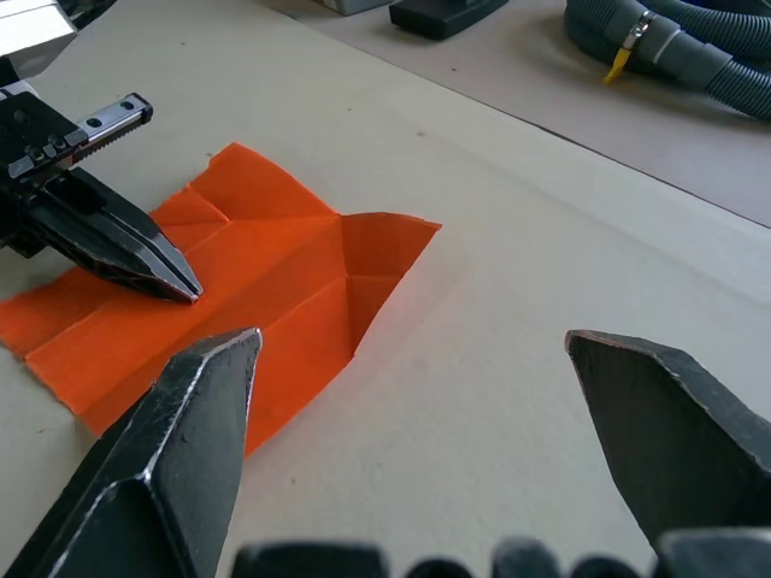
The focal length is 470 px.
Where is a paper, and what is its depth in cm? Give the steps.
Location: (295, 270)
Edge pixels: (75, 412), (364, 213)
Apparent span = √((364 − 75)² + (412 − 213)²) = 351 px
True span ≈ 14.5 cm
Distance from the camera = focal length × true span ÷ apparent span = 470 × 14.5 ÷ 351 = 19.4 cm
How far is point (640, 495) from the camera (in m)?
0.08
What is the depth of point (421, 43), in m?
0.35
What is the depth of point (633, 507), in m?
0.08
